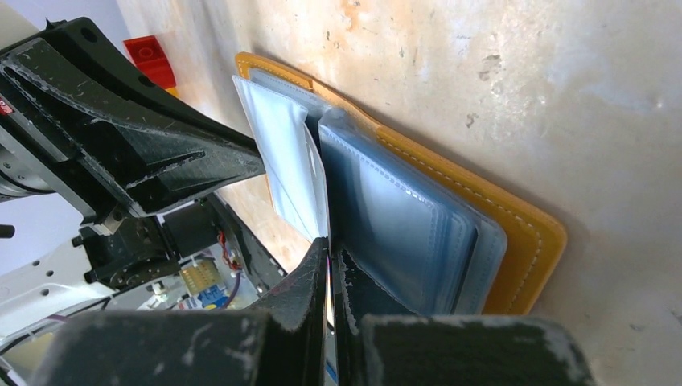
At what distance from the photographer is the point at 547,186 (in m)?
0.074

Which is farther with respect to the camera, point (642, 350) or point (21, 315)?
point (21, 315)

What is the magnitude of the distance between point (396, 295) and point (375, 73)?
76 mm

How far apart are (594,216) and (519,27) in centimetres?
4.0

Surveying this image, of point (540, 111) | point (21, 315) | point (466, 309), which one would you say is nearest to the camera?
point (540, 111)

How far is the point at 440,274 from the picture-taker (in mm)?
99

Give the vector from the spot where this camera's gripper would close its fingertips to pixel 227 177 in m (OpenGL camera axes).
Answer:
(-0.064, 0.031, -0.058)

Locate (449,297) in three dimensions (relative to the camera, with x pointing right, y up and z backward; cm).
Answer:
(3.1, -2.9, -9.9)

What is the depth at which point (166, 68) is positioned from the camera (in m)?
0.369

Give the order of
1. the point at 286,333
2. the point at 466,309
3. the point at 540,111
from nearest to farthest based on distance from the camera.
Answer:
the point at 286,333
the point at 540,111
the point at 466,309

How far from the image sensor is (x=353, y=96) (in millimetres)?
119

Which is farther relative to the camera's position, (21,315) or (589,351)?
(21,315)

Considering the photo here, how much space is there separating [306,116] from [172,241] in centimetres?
37.2

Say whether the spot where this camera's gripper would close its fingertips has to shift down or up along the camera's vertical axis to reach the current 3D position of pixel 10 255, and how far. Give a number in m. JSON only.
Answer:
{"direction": "down", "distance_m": 0.085}

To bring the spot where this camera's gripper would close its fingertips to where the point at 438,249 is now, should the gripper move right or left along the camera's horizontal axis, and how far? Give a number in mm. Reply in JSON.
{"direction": "right", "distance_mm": 31}

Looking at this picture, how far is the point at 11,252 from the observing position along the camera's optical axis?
1.989 ft

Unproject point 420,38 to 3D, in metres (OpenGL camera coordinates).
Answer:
(0.020, 0.039, -0.086)

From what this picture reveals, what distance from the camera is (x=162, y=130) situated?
0.588 ft

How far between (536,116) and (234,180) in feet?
0.566

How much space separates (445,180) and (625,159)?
40 millimetres

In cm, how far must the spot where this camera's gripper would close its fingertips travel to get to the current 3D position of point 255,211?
17.6

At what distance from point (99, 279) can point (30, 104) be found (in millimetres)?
277

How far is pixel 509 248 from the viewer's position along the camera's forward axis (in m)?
0.084

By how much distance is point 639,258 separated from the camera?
0.064m

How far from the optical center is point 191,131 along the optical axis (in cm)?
18.7

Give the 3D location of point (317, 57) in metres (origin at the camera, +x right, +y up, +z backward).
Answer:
(-0.009, 0.051, -0.128)

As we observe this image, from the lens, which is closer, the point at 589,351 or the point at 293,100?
the point at 589,351
